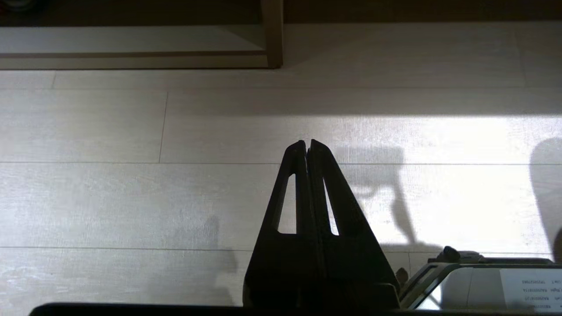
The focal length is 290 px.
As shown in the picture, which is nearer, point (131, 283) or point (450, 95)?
point (131, 283)

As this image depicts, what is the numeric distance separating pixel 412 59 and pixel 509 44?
255 millimetres

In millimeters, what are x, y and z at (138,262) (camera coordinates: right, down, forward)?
(-318, 226, 635)

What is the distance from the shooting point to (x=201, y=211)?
0.657 meters

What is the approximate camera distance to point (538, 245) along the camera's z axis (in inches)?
24.25

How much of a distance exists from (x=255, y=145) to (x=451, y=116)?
48.1 centimetres

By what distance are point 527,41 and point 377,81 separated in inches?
15.98

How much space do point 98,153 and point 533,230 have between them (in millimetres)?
1024

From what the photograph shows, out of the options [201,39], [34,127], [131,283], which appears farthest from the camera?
[34,127]

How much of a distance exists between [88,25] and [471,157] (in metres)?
0.981

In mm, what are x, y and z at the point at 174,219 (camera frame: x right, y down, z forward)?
(-246, 133, 655)

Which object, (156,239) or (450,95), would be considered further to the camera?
(450,95)

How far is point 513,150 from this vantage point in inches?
26.23

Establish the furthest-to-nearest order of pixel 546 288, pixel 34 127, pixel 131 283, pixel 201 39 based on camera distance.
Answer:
1. pixel 34 127
2. pixel 201 39
3. pixel 131 283
4. pixel 546 288

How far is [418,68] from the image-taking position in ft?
2.373

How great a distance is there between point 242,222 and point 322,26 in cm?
55.0

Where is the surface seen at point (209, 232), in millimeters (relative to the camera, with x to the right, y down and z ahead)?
(-163, 161, 645)

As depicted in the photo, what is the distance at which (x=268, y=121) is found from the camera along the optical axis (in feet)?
2.309

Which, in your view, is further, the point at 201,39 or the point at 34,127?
the point at 34,127

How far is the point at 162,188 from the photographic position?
0.673 metres

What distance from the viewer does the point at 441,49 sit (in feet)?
2.407

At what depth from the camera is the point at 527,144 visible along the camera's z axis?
668 mm

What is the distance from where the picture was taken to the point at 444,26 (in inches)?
29.48
